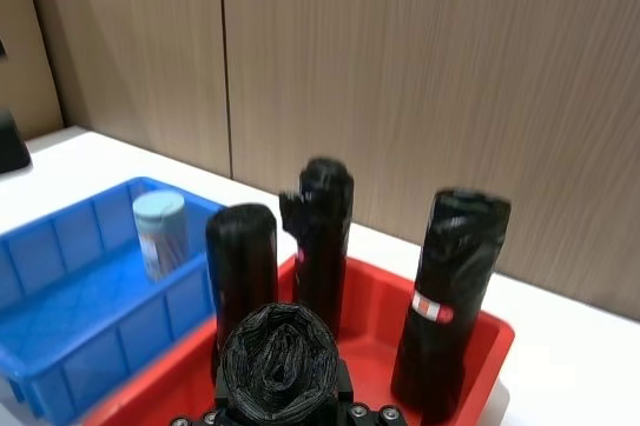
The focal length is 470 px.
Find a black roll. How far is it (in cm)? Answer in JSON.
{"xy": [466, 232], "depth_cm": 27.1}
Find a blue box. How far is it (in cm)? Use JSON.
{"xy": [52, 303], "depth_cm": 44.3}
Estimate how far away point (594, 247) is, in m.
0.426
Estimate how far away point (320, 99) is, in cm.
52.8
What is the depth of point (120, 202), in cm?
50.3
